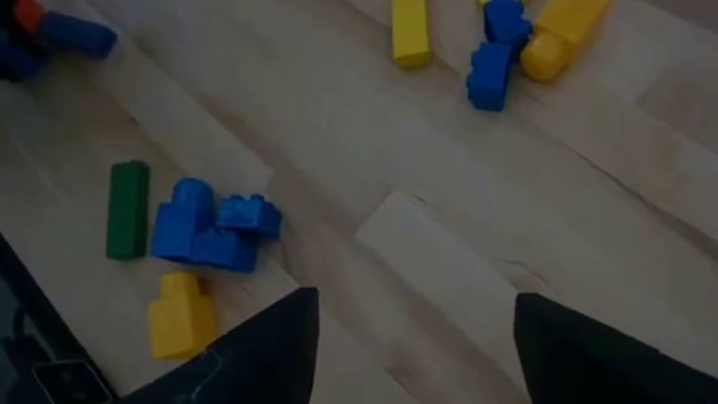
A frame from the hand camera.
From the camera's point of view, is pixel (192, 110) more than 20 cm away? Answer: yes
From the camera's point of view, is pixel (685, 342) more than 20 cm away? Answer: yes
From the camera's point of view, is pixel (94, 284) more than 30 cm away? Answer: yes
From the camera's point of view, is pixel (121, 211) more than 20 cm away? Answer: yes
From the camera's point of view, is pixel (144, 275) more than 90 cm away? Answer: no
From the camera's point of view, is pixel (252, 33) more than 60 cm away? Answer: no
